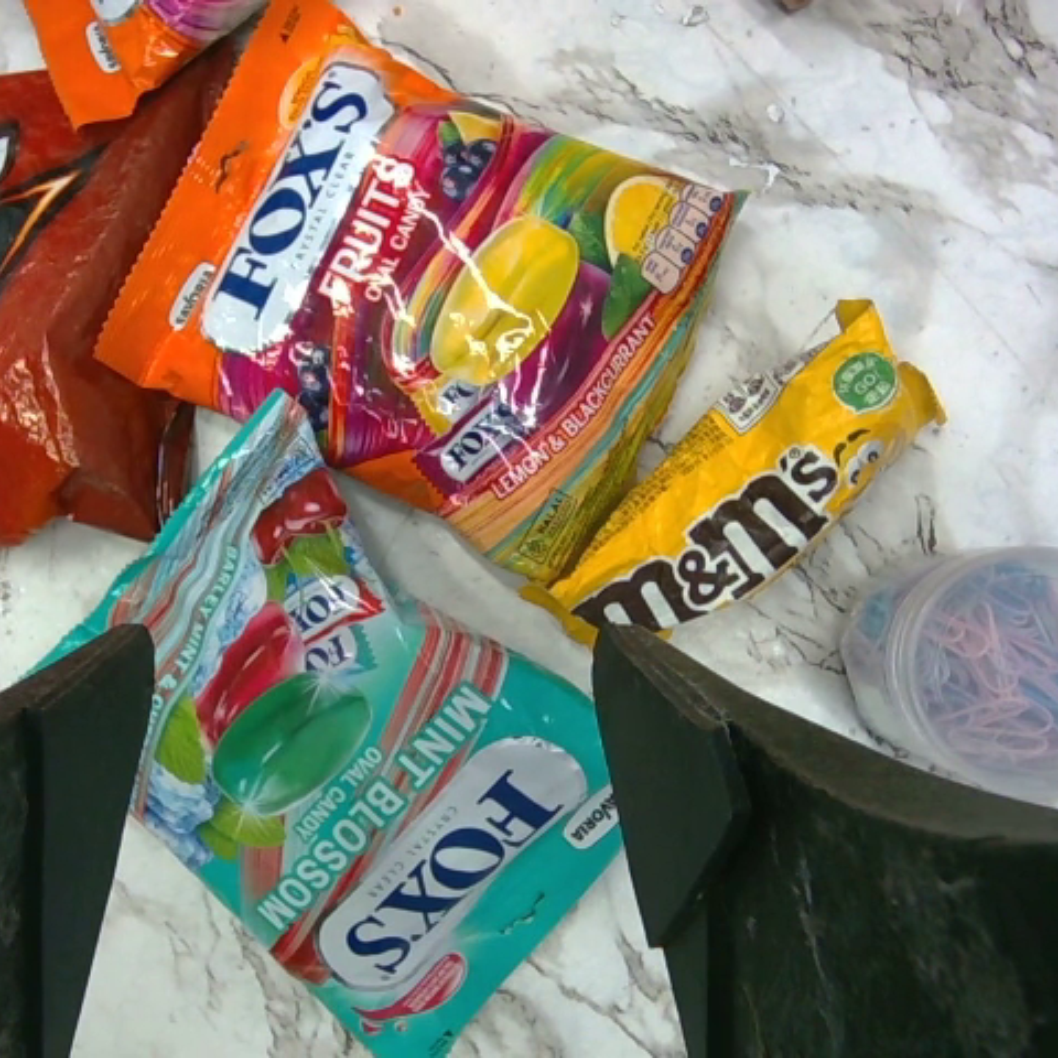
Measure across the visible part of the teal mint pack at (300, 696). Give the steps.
Real size ≈ 16.6 cm
Edge pixels: (152, 547), (540, 938)
Size in pixels = √((540 − 152)² + (938 − 547)²) = 551 px
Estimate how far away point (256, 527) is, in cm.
24.9
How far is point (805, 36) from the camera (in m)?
0.27
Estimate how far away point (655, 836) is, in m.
0.12
